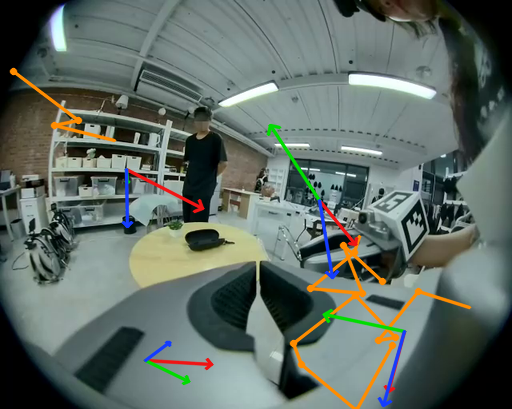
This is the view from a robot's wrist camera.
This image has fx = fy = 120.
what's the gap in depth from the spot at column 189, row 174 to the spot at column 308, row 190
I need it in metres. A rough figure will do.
Around 3.9 metres deeper.
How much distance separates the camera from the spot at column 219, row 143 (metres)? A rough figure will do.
It's roughly 1.1 metres from the lens.
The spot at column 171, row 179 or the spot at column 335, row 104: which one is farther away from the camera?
The spot at column 171, row 179, by depth.
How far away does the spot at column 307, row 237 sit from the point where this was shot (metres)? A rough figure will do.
It's about 2.6 metres away.
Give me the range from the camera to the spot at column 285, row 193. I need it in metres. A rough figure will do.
Looks like 5.5 metres.
